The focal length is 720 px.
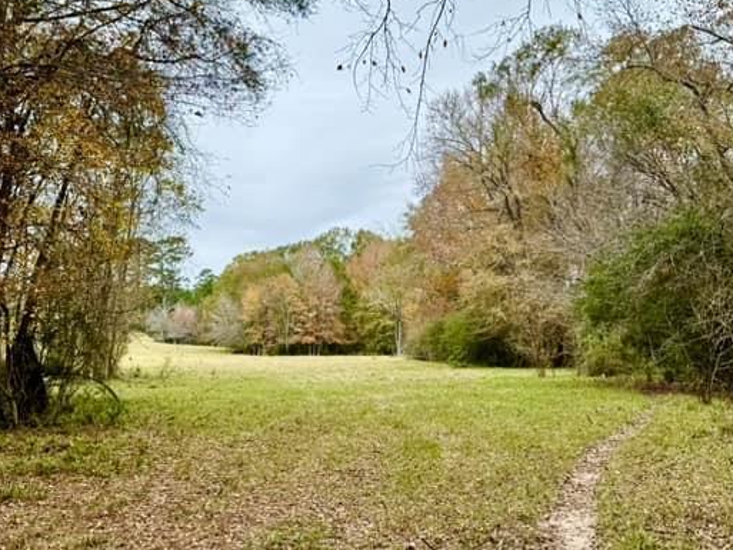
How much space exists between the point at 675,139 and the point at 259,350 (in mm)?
36907

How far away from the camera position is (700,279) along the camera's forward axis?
14171 millimetres

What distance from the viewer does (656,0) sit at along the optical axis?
1330 centimetres

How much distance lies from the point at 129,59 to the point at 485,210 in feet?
64.6

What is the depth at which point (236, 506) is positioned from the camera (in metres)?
6.58

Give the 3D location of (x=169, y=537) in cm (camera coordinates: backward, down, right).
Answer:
(-564, 208, -154)

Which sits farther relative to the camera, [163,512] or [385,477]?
[385,477]

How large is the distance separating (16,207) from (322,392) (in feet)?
30.7

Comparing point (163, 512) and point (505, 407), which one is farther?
point (505, 407)

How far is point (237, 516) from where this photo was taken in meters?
6.22

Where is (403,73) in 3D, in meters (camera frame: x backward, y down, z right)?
(-2.78, -0.76, 0.15)

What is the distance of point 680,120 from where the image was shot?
1486 centimetres

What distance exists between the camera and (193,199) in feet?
46.9

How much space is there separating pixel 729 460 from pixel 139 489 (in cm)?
657

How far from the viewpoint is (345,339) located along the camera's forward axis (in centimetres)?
4770

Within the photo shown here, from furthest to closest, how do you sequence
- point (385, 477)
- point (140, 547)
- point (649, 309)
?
point (649, 309) > point (385, 477) > point (140, 547)

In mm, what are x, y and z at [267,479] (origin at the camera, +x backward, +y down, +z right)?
(-7737, 2226, -1059)

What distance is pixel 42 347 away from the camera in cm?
1161

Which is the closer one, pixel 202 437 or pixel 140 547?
pixel 140 547

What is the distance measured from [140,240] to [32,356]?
273 centimetres

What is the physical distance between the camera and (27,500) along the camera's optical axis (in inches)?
270

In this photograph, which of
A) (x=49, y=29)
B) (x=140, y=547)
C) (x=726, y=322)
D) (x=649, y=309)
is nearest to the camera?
(x=140, y=547)

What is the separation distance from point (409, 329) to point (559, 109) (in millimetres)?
15277
